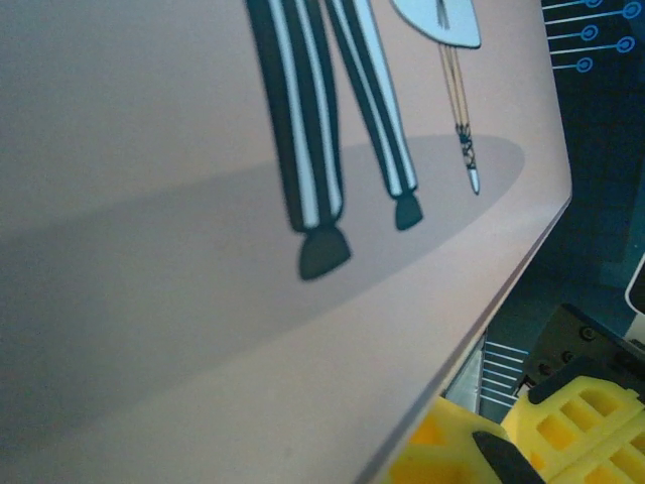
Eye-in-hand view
Question: Point (x=594, y=334) or point (x=628, y=22), which one's closer?
Answer: Point (x=594, y=334)

Question: Point (x=597, y=43) or point (x=567, y=276), which one's closer?
Answer: Point (x=597, y=43)

Question: Point (x=473, y=396) or point (x=617, y=79), which one's closer?
Answer: Point (x=617, y=79)

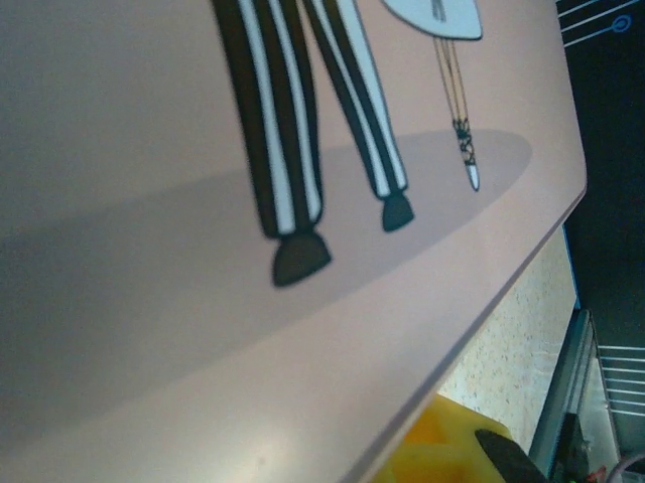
Question: Point (x=545, y=310) or point (x=623, y=281), which one's closer?
Answer: Point (x=545, y=310)

Question: Point (x=624, y=89) or point (x=586, y=313), which one's closer?
Answer: Point (x=624, y=89)

Question: Point (x=588, y=39) or point (x=548, y=401), which one's closer?
Answer: Point (x=548, y=401)

